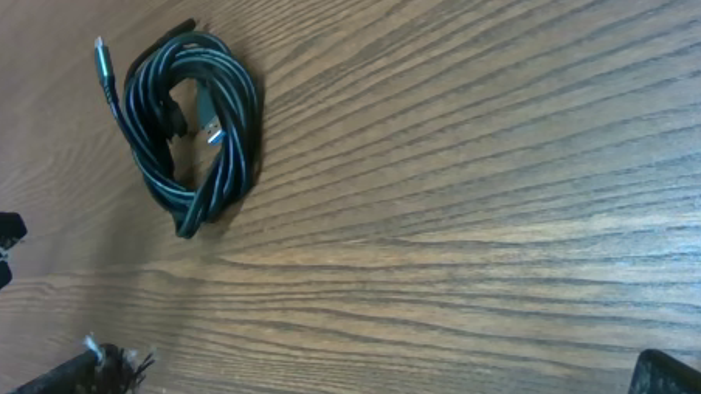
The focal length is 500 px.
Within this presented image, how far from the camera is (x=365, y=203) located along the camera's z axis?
0.246 metres

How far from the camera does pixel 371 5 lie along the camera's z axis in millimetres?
262

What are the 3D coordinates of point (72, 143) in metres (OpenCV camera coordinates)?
(-0.266, -0.052, 0.501)

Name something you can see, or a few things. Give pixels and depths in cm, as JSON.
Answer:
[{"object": "coil", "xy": [241, 131], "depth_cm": 29.2}]

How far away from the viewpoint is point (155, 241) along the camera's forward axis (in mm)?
371

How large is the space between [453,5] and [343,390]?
18.6cm

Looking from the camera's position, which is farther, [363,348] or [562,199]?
[363,348]

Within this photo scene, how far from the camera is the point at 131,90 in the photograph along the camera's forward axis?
319 millimetres

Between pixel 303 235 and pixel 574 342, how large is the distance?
0.147 metres

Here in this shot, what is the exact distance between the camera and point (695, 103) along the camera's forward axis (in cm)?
15.7

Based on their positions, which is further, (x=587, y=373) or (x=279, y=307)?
(x=279, y=307)

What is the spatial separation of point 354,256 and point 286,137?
8.7cm

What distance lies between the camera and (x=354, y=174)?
0.830 ft

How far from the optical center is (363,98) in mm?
256

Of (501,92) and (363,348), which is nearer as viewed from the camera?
(501,92)

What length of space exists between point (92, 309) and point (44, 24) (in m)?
0.381

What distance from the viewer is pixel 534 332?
183 millimetres

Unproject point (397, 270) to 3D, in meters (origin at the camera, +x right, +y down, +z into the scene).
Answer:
(0.022, 0.033, 0.228)
